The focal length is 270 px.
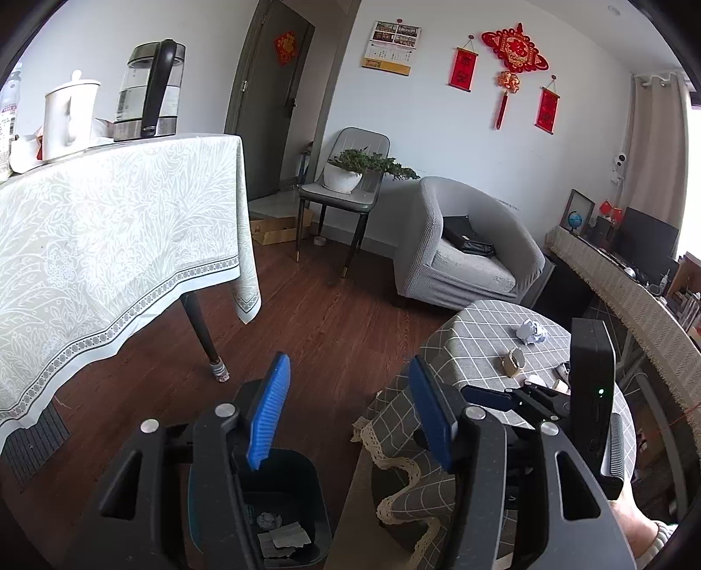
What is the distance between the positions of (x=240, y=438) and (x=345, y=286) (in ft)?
4.533

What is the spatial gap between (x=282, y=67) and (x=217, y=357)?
255.2 cm

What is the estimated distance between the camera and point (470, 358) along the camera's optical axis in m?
0.352

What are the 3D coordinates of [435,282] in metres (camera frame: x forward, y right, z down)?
(1.213, 0.406, -0.037)

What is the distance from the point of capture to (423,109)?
4.533 feet

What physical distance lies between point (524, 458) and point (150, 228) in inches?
18.00

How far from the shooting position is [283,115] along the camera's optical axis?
2257 mm

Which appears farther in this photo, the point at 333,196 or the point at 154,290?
the point at 333,196

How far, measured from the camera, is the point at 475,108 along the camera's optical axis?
1278mm

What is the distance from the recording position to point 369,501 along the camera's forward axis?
21.88 inches

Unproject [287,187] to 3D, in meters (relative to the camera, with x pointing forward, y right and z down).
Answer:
(2.966, -0.721, -1.211)

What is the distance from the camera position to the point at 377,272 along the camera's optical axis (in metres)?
1.671

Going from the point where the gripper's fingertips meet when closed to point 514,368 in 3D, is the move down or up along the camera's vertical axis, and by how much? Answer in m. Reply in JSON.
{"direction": "down", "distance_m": 0.078}

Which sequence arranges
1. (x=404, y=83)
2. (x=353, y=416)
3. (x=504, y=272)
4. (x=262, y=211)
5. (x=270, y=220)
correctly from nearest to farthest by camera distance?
(x=353, y=416)
(x=504, y=272)
(x=404, y=83)
(x=270, y=220)
(x=262, y=211)

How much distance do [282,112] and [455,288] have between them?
2.365 m

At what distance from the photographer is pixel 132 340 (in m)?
0.780

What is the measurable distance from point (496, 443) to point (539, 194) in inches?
77.20

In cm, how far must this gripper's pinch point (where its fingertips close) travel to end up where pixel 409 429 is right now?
28.2

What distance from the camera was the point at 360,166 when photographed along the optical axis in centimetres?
127.1

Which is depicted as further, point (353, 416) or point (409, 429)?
point (353, 416)

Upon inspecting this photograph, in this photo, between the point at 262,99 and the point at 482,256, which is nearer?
the point at 482,256

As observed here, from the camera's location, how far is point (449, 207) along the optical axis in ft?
4.907

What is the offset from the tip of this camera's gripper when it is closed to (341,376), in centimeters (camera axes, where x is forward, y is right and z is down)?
(80.1, -2.4, 27.4)

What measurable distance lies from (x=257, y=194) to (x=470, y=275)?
220.6cm

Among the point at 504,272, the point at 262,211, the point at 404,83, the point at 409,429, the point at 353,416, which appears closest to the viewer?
the point at 409,429

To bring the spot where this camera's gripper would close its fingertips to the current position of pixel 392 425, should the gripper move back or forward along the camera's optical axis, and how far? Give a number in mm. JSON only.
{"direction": "forward", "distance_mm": 257}

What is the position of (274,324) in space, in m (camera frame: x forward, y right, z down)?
(1.080, -0.303, 0.141)
